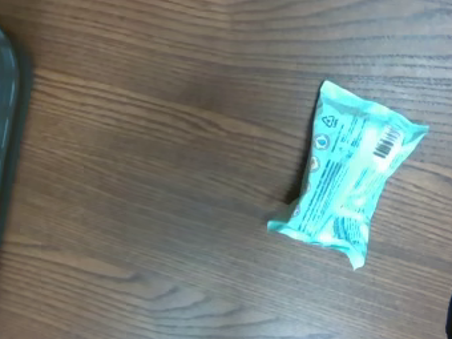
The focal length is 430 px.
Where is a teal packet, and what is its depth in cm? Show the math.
Position in the image: (366, 138)
Edge pixels: (311, 244), (376, 104)
Apparent size = √((376 − 311)² + (244 − 104)²) = 154 px
Real size ≈ 12.1 cm
Distance from the camera = focal length × real size / apparent size = 430 × 12.1 / 154 = 33.8 cm
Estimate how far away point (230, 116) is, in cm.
36.8
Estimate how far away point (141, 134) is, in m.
0.39
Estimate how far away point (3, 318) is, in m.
0.44
